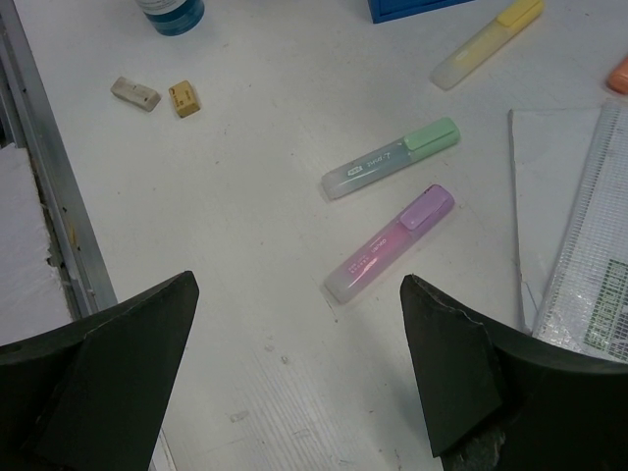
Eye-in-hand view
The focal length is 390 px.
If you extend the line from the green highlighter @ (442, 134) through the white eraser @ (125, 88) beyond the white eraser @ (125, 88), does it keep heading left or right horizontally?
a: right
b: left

b

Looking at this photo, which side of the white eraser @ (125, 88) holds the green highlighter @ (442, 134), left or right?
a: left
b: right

b

